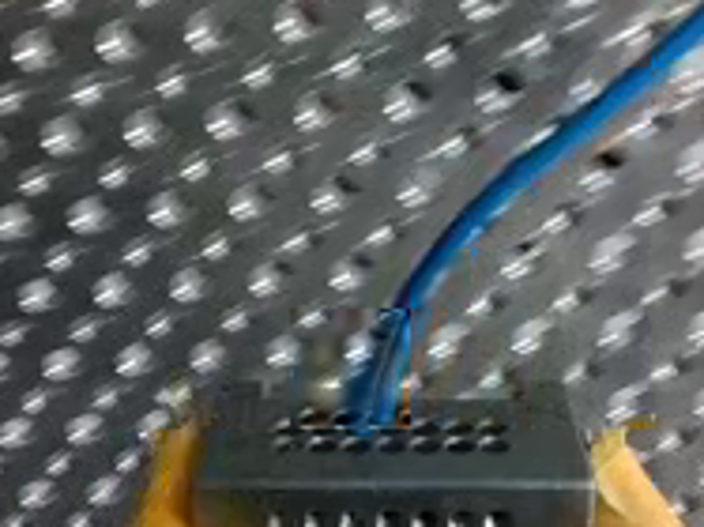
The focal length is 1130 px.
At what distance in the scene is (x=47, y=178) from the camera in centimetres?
26.8

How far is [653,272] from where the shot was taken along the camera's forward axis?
25.2cm

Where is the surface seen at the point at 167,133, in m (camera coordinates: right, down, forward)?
(-0.042, -0.029, 0.257)

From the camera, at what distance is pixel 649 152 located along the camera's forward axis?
0.789 feet

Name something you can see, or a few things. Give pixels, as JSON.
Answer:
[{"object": "blue cable", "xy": [619, 92]}]

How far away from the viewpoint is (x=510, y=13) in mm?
233

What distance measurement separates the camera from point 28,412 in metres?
0.299

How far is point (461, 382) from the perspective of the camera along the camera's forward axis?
27.3 cm

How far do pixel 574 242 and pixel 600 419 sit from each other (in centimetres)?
4.7

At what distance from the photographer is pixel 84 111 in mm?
259

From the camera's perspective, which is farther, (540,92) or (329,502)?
(540,92)

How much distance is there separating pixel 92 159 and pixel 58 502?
10.3 cm

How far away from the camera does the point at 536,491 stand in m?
0.113

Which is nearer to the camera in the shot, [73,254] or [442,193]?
[442,193]

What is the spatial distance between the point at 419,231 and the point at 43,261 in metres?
0.093

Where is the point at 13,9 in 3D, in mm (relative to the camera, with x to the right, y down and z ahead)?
(-74, -55, 251)

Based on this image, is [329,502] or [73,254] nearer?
[329,502]

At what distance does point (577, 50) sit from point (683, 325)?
0.224 ft
